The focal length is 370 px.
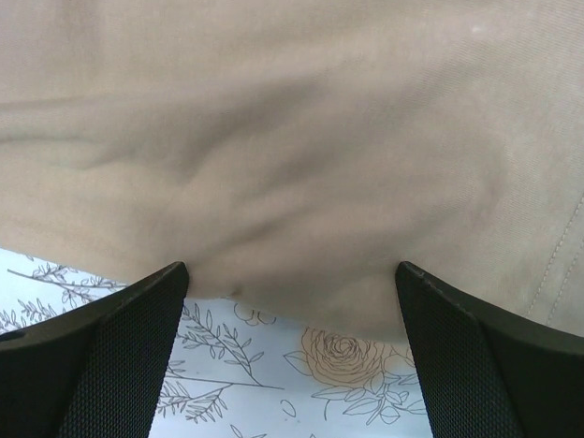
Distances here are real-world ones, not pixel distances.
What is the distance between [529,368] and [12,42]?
0.193m

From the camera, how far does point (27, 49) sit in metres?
0.142

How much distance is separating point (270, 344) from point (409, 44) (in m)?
0.135

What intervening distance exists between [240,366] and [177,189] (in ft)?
0.282

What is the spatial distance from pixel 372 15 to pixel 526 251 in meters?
0.108

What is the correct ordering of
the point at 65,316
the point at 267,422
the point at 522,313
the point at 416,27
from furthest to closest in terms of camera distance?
the point at 267,422 → the point at 522,313 → the point at 416,27 → the point at 65,316

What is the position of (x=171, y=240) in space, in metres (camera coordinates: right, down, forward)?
(-0.051, 0.009, 0.156)

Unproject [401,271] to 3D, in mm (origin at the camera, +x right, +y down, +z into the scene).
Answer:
(43, 21, 145)

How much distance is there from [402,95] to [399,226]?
0.049 m

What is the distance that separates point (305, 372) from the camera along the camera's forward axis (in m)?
0.168

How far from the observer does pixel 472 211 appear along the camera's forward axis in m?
0.142

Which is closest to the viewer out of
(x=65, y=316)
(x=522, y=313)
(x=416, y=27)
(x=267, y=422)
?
(x=65, y=316)

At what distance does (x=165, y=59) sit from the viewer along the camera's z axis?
5.47 inches

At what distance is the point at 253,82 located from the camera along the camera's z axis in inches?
5.38

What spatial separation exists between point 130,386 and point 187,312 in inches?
2.65

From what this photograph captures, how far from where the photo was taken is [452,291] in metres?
0.109

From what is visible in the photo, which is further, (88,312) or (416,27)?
(416,27)

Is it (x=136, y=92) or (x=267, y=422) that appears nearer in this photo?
(x=136, y=92)

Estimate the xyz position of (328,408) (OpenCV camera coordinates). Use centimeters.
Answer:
(1.7, 9.0, 17.2)

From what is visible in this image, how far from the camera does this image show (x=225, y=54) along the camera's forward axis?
136 mm

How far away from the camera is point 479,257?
0.482 ft

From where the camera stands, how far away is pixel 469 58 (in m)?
0.131

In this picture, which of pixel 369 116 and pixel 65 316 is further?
pixel 369 116
